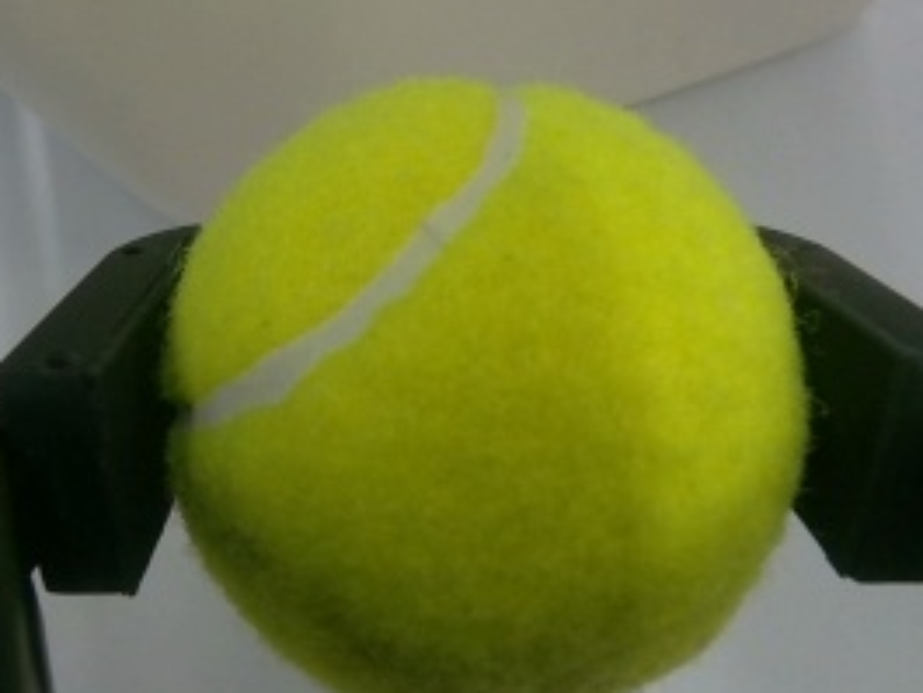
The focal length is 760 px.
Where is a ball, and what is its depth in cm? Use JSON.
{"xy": [482, 370], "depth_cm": 5.3}
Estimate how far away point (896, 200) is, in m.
0.223
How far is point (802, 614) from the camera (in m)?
0.197
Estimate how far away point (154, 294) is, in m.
0.082
